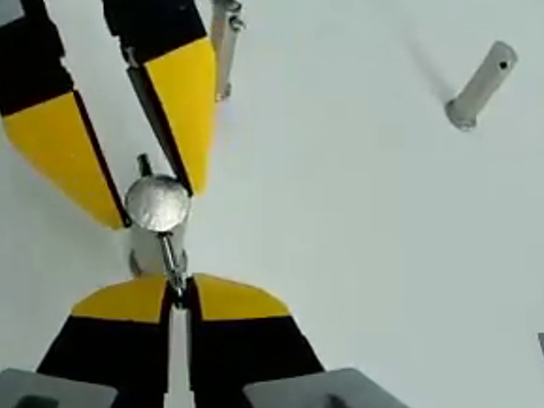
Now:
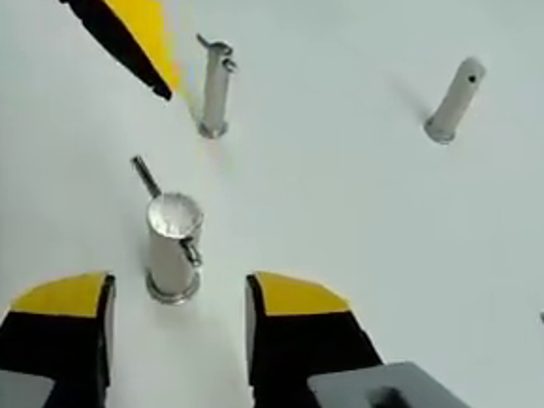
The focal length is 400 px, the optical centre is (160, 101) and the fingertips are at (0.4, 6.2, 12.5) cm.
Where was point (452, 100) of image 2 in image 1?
[478, 84]
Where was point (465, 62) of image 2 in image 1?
[496, 47]
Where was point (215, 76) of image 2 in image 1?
[221, 34]
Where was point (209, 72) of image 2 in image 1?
[215, 29]
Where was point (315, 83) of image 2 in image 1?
[332, 48]
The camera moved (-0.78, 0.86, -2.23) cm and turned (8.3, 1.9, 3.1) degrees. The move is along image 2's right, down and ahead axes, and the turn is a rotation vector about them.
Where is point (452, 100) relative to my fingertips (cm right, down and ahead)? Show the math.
Same point in image 1: (478, 84)
Lens distortion: too large to triangulate
Depth ~ 22.5 cm
Right of the camera ~ 20.4 cm
Down from the camera ~ -0.1 cm
Offset = (right, down, depth) - fingertips = (20.4, -0.1, 22.5) - (0.4, 6.2, 12.5) = (20.0, -6.3, 10.0) cm
Is that point where the fingertips would close? no
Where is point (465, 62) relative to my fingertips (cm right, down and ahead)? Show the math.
Same point in image 1: (496, 47)
Lens distortion: too large to triangulate
Depth ~ 21.3 cm
Right of the camera ~ 20.8 cm
Down from the camera ~ -2.6 cm
Offset = (right, down, depth) - fingertips = (20.8, -2.6, 21.3) - (0.4, 6.2, 12.5) = (20.4, -8.8, 8.8) cm
Is that point where the fingertips would close? no
